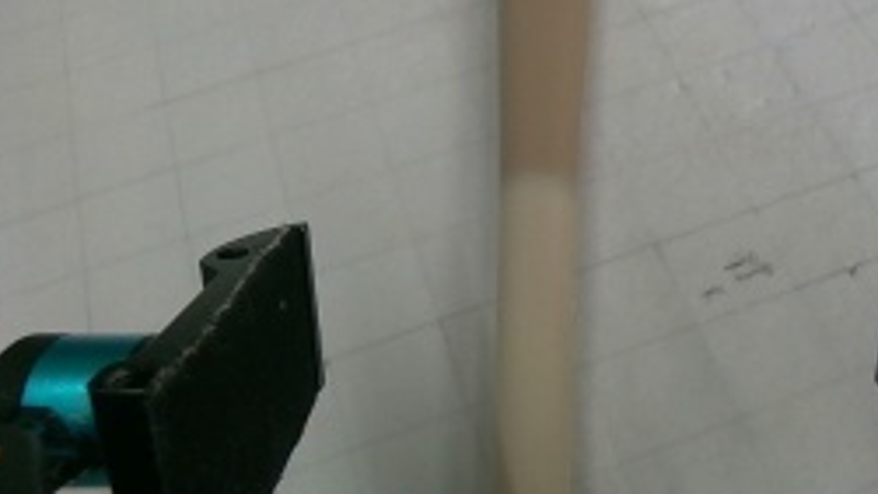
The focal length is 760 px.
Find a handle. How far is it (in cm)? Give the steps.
Pixel: (543, 169)
Edge pixels: (503, 237), (584, 240)
Size in the image = sqrt((584 - 503)^2 + (240 - 237)^2) = 81 px
True size ≈ 1.7 cm
Distance = focal length * true size / size in the image = 760 * 1.7 / 81 = 16.0 cm
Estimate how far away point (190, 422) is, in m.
0.070
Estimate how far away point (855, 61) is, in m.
0.173
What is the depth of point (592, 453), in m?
0.137
